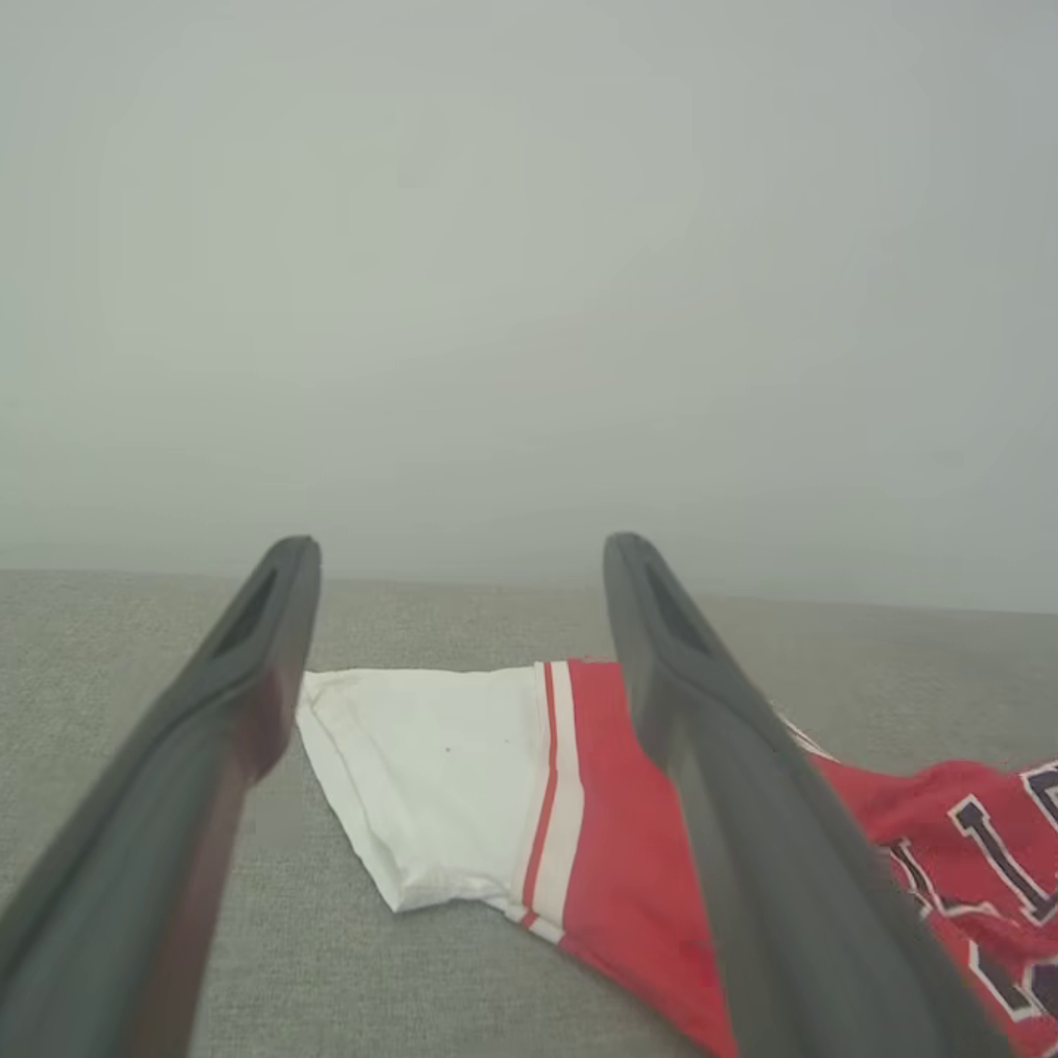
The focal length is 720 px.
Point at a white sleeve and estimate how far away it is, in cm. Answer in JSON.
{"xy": [422, 739], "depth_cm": 31.9}
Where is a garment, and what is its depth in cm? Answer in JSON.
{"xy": [494, 795], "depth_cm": 28.8}
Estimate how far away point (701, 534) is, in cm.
70.6
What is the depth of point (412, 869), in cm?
25.9
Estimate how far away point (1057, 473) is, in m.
0.725
